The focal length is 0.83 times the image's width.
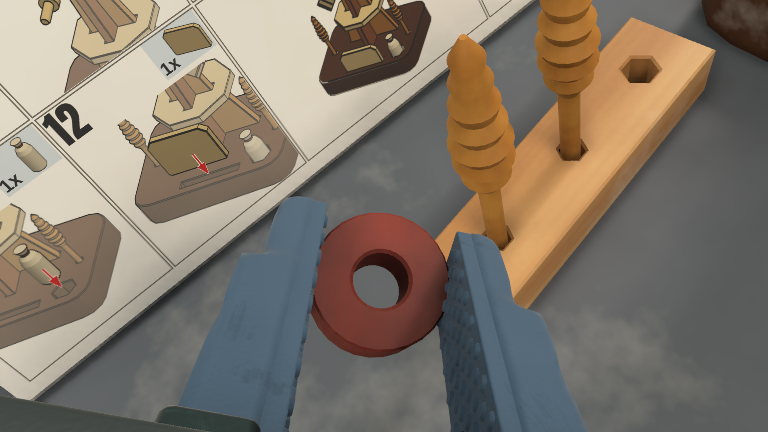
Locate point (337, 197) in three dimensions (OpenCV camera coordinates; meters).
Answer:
(-0.023, -0.009, 0.313)

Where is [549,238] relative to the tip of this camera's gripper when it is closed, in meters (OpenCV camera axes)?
(0.064, 0.000, 0.095)

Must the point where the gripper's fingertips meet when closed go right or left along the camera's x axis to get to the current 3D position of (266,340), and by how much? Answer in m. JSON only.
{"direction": "left", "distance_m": 0.017}

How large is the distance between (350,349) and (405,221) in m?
0.032

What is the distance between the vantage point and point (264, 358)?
0.304 feet

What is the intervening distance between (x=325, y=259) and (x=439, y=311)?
0.092ft

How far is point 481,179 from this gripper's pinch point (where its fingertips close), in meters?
0.059

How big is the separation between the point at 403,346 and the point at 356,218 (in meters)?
0.031

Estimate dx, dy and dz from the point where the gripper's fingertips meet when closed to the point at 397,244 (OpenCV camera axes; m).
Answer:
(0.003, -0.002, -0.006)

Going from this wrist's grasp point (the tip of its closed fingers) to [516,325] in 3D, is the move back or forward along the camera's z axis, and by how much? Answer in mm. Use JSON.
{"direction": "back", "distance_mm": 36}

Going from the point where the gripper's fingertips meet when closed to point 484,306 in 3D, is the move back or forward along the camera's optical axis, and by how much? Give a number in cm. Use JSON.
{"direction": "back", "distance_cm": 3.1}

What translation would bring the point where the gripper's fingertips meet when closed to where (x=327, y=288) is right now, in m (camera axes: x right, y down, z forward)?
(-0.012, 0.007, -0.011)

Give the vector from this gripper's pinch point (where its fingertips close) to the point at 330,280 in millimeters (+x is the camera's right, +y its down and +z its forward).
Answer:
(-12, 6, -11)

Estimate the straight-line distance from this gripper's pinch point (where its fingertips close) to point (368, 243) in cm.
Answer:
0.8

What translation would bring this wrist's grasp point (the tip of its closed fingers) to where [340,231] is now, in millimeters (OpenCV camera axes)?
(-10, -5, -7)

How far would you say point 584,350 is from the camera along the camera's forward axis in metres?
0.250

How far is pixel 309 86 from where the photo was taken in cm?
30.3

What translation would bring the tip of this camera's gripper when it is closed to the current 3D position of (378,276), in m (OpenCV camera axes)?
(-0.002, 0.018, 0.134)

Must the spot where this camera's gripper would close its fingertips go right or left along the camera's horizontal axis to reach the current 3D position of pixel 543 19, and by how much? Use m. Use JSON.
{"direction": "right", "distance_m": 0.050}

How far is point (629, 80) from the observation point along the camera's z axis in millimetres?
293
